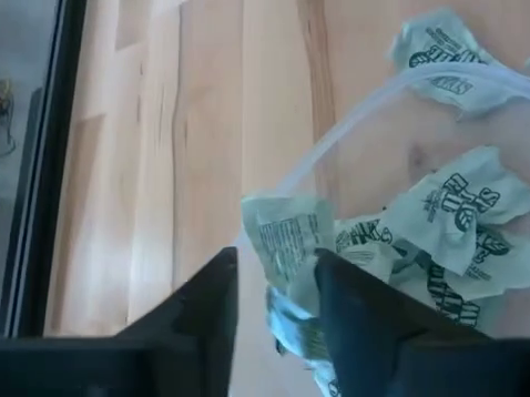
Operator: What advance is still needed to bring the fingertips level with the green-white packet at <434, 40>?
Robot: 2.9 in
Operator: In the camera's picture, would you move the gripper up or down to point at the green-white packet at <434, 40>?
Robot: up
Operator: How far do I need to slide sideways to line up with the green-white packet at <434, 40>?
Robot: right 2.8 in
